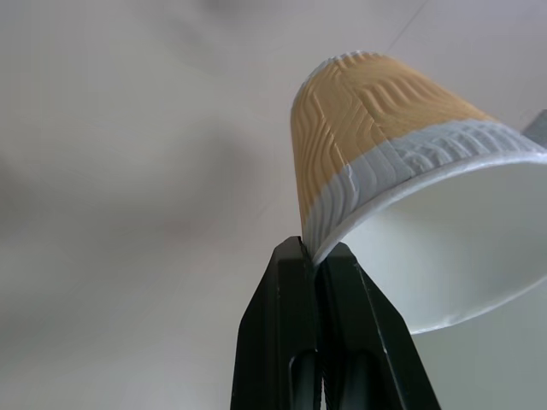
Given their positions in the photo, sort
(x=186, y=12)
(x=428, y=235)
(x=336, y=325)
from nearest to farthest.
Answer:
(x=336, y=325), (x=428, y=235), (x=186, y=12)

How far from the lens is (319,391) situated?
0.208 ft

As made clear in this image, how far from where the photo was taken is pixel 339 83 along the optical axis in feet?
0.360

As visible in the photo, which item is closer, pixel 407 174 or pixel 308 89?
pixel 407 174

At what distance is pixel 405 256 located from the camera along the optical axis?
0.121 meters

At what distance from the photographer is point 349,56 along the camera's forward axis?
124 millimetres

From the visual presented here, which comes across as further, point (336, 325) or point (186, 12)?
point (186, 12)

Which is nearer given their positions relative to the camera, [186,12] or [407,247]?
[407,247]

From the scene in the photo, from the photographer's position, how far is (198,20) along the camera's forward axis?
0.741ft

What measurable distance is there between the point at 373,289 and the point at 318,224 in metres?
0.020

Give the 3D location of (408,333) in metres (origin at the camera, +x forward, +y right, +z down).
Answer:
(0.063, 0.026, 0.024)

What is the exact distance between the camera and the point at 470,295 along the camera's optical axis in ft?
0.364

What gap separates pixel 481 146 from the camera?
0.222ft

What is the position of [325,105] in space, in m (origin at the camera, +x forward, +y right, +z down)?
(0.106, 0.018, -0.032)

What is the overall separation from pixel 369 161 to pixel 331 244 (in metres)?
0.020

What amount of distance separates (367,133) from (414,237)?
5.6 centimetres

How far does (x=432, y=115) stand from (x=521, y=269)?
0.196 feet

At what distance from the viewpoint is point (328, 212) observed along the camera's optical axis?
0.077 meters

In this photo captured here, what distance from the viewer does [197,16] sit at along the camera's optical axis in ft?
0.735

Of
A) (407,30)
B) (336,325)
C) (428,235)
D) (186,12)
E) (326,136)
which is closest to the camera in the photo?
(336,325)

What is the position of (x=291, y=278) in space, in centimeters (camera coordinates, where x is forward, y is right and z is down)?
(6.9, 0.4, 1.5)
